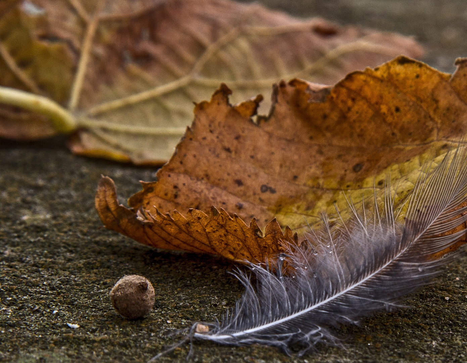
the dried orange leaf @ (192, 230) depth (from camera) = 12.4 cm
